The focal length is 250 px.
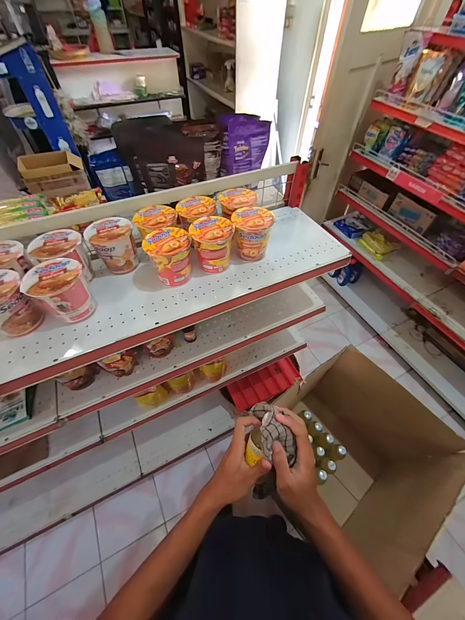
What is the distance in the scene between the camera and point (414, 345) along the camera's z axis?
1652 mm

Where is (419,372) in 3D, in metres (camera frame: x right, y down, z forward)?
(1.182, 0.397, 1.553)

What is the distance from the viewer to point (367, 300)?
1985mm

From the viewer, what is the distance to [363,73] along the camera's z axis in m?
1.208

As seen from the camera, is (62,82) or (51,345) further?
(62,82)

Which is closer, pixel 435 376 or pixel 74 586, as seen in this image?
pixel 74 586

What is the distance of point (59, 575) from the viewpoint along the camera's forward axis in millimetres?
1049

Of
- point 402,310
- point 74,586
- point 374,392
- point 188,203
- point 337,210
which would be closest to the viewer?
point 188,203

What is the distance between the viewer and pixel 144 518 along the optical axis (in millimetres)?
1183

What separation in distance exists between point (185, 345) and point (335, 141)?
148.4cm

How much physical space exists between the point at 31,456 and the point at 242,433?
880 millimetres

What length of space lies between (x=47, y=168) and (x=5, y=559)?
2.200m

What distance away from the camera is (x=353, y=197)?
1.653 metres

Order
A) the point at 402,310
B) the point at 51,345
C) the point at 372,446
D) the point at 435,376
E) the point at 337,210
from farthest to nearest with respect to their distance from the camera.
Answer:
the point at 337,210, the point at 402,310, the point at 435,376, the point at 372,446, the point at 51,345

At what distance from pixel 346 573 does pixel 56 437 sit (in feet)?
3.176

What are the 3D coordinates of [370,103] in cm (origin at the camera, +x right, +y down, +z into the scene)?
(77.8, -116.4, 138.0)

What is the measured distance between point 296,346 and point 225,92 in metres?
2.431

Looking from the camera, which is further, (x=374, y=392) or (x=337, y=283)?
(x=337, y=283)

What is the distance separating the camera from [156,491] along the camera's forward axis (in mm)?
1237

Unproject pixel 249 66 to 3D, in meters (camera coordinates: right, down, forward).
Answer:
(0.135, -1.891, 1.902)

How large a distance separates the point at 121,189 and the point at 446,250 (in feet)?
5.051

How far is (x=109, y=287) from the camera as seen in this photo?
0.614m

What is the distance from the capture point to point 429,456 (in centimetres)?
71.4
